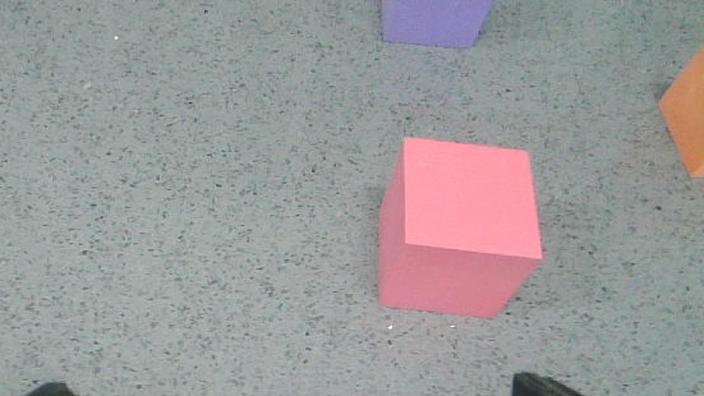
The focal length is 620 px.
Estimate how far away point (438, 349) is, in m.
0.310
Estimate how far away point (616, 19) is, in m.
0.447
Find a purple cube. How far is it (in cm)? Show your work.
Pixel: (420, 22)
Edges: (383, 23), (481, 23)
Apparent size = 481 − 383 = 98 px
Physical size ≈ 6.2 cm
Depth = focal length × physical size / apparent size = 620 × 6.2 / 98 = 39.2 cm
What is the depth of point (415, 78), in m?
0.402
